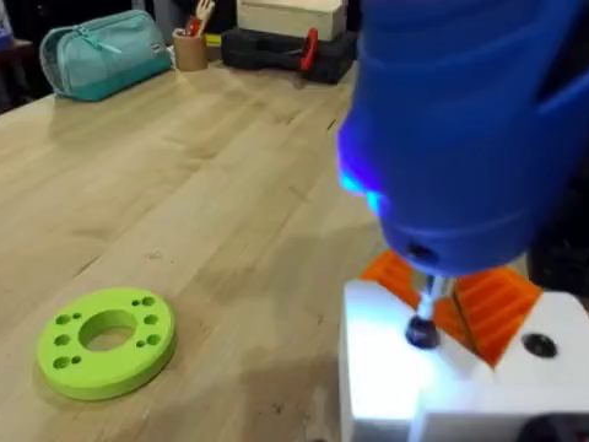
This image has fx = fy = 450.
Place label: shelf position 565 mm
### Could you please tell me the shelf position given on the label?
565 mm.

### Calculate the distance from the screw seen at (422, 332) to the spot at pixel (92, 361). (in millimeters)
288

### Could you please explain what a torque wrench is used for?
A torque wrench is used to tighten a bolt or nut to a specific torque.

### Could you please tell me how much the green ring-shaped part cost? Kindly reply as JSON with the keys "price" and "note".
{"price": null, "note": "The photo does not show what the part cost, so I can't tell."}

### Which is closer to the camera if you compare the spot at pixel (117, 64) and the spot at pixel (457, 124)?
spot at pixel (457, 124)

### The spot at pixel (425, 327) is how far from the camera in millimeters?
95

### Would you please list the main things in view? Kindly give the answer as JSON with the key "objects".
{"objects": ["wooden table", "green ring-shaped part with holes", "teal zippered pouch", "small round holder with utensils", "dark case", "pale box", "red-handled item", "large blue tool-like object", "white block with holes", "orange ridged part"]}

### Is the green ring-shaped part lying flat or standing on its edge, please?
Lying flat.

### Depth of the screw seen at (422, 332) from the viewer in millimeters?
94

